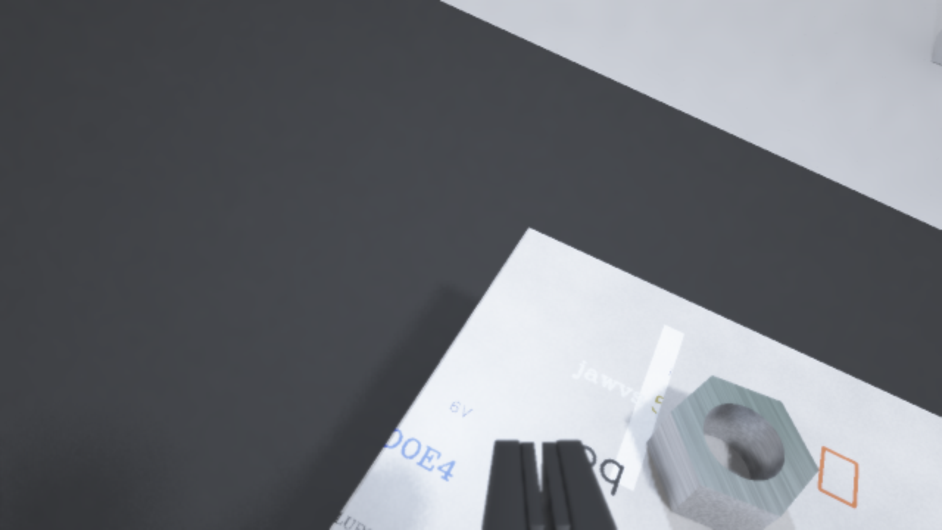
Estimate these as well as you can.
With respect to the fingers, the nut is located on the right.
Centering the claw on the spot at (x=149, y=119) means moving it 186 mm left and 30 mm up.
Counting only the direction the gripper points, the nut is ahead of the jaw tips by 63 mm.
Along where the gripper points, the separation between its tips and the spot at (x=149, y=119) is 255 mm.
